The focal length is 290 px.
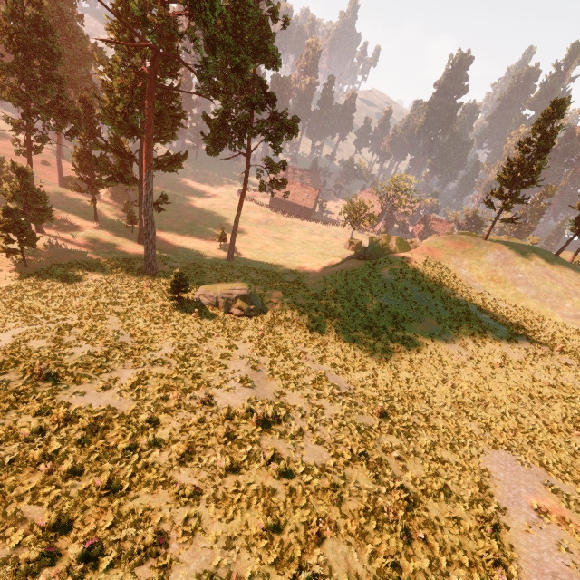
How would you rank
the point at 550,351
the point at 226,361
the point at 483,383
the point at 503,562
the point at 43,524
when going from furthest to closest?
the point at 550,351
the point at 483,383
the point at 226,361
the point at 503,562
the point at 43,524

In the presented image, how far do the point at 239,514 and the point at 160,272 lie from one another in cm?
2947

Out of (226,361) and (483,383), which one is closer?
(226,361)

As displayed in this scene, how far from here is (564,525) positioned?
1023 cm

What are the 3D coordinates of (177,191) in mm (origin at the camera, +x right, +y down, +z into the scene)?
(-27088, -23607, 69625)

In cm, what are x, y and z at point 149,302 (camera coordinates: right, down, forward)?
(-1205, 105, 2480)

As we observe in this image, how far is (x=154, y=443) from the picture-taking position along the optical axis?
1002 centimetres

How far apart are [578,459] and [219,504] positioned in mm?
17874

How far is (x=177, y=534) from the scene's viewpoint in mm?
7219

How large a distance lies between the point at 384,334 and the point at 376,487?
52.9 ft

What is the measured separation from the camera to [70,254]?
3256 cm

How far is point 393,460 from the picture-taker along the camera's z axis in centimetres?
1202

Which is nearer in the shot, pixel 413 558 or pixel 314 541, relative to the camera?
pixel 314 541

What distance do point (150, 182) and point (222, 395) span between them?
77.5ft

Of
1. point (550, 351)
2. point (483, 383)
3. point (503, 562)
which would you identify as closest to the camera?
point (503, 562)

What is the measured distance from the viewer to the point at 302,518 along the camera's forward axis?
7.97 m

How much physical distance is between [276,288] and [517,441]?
23642mm

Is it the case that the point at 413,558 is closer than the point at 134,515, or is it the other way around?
the point at 134,515

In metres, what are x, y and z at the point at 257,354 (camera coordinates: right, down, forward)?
(-2.13, 4.29, 19.20)

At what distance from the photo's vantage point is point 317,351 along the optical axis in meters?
22.0

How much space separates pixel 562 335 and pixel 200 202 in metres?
65.5

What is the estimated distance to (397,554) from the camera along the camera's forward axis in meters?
8.02

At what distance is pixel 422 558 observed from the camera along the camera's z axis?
26.6ft
